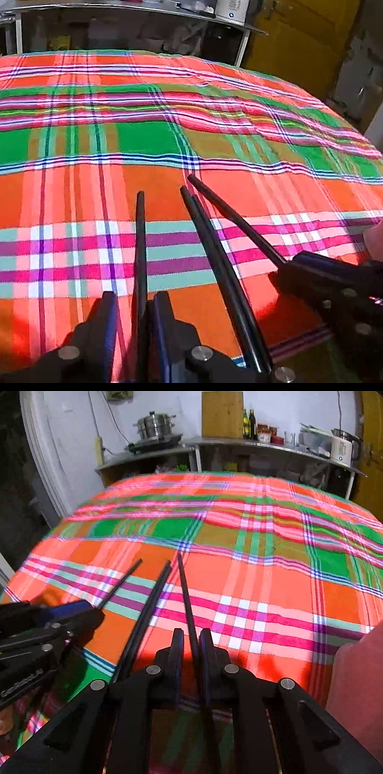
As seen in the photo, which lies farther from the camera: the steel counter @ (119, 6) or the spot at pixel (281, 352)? the steel counter @ (119, 6)
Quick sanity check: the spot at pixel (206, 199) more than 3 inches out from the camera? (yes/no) yes
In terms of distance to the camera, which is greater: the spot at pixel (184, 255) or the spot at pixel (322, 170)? the spot at pixel (322, 170)
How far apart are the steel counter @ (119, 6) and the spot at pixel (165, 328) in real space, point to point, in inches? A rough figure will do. 43 inches
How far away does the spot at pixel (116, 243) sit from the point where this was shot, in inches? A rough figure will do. 5 inches
